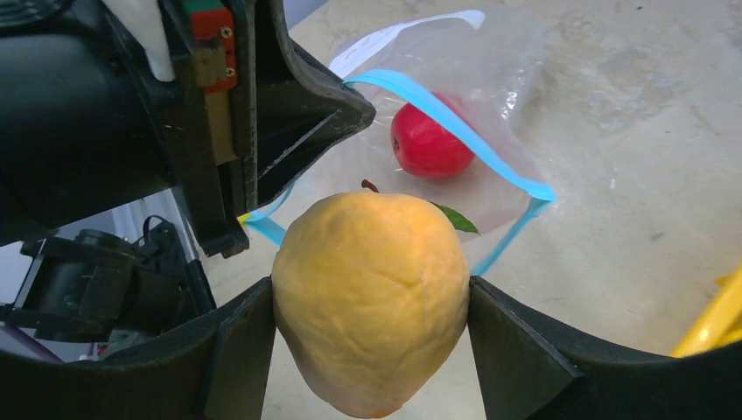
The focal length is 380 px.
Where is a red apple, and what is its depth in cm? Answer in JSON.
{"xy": [434, 157], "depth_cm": 31.8}
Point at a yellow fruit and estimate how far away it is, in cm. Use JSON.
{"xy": [369, 275], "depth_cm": 11.2}
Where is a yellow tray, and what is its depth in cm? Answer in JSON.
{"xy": [715, 332], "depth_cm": 21.3}
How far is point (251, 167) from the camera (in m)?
0.128
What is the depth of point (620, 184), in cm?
31.6
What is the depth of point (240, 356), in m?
0.091
